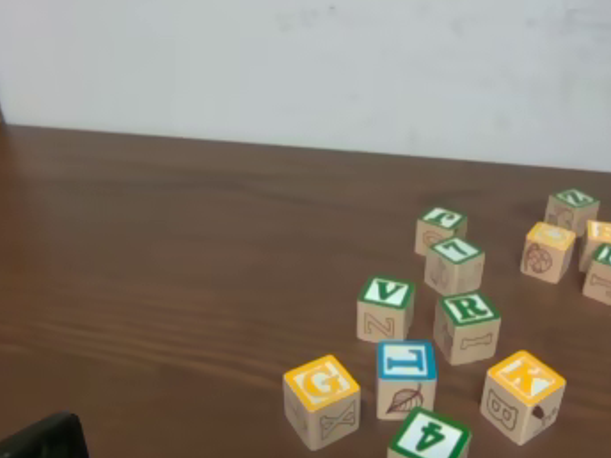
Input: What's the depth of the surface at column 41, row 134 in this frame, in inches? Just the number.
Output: 27.4
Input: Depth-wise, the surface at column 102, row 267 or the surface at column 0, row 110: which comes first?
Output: surface at column 102, row 267
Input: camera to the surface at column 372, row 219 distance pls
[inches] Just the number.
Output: 19.6
